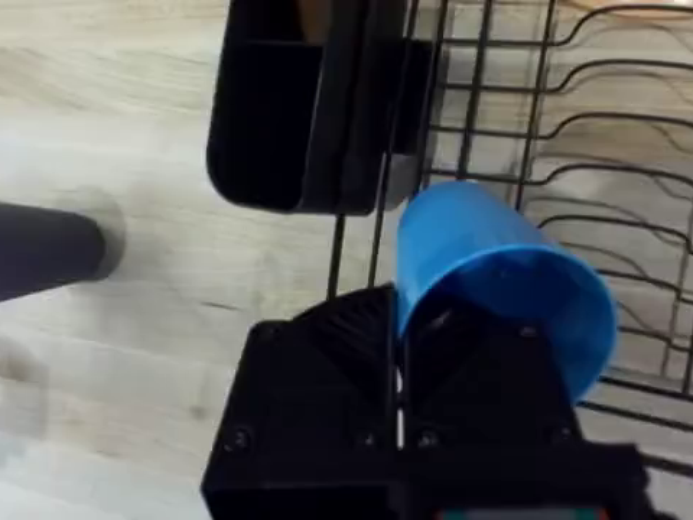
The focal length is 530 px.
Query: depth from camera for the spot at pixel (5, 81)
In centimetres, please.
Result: 46.2
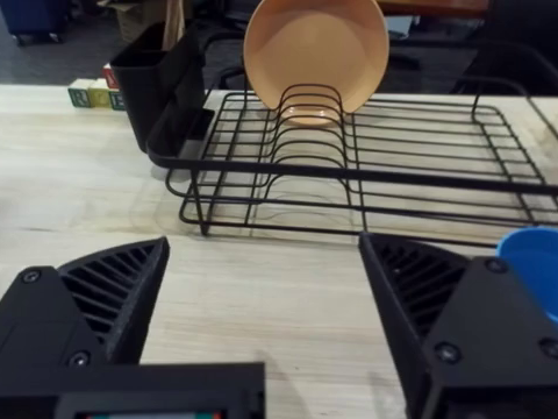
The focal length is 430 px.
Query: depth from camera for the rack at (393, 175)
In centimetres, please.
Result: 32.6
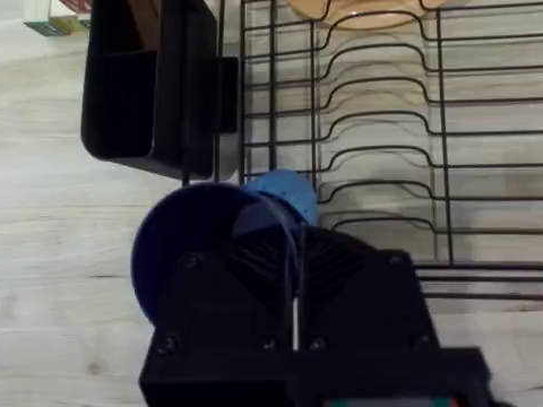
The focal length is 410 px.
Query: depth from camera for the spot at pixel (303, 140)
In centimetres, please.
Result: 37.5
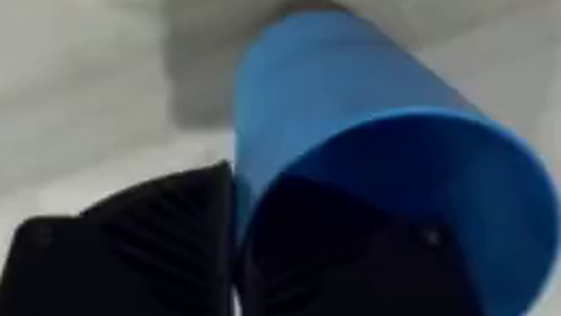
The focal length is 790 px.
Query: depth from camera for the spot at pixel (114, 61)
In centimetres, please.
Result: 26.9
